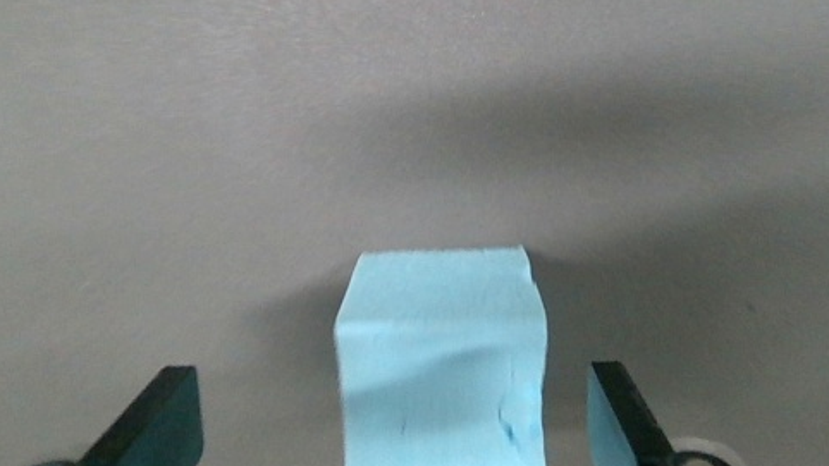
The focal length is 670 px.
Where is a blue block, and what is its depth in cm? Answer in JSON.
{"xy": [439, 329], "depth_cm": 17.7}
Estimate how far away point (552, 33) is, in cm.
22.1
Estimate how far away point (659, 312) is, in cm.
23.6
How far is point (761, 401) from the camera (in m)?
0.240
